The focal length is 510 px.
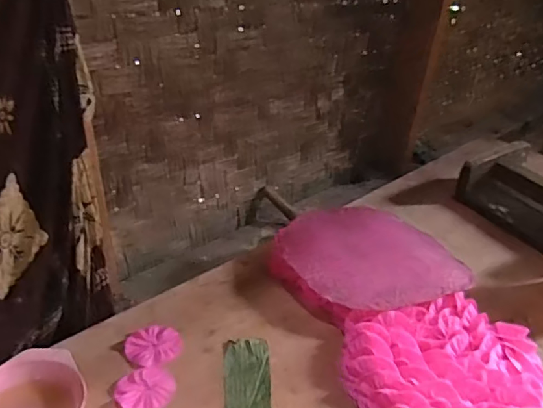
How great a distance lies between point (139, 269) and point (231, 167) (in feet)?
0.93

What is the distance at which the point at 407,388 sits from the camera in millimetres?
644

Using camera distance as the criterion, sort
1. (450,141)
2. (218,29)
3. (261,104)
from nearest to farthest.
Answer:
(218,29)
(261,104)
(450,141)

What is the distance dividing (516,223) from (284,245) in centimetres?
51.5

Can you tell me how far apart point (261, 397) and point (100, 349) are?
0.812 feet

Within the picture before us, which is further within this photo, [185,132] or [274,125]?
[274,125]

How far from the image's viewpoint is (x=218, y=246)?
112.3cm

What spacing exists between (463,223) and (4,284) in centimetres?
86.3

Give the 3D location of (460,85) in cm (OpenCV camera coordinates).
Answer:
(60.9, -37.4, 162.1)

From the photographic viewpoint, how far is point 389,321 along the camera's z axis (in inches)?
29.47

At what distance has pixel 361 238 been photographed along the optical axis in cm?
92.9

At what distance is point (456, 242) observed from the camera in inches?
40.61

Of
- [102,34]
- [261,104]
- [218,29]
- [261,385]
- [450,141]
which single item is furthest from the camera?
[450,141]

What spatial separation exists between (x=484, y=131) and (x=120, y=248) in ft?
4.50

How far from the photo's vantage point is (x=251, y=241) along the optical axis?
1134mm

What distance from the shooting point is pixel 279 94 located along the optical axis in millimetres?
1105

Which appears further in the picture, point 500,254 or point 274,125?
point 274,125

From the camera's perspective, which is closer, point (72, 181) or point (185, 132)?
point (72, 181)

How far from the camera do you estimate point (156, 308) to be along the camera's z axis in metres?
0.82

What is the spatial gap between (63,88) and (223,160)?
1.517 feet

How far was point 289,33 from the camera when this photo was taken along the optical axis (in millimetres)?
1048

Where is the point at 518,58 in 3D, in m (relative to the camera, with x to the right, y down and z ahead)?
(0.874, -0.508, 1.776)

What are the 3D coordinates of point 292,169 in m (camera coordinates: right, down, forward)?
(0.055, -0.078, 1.245)
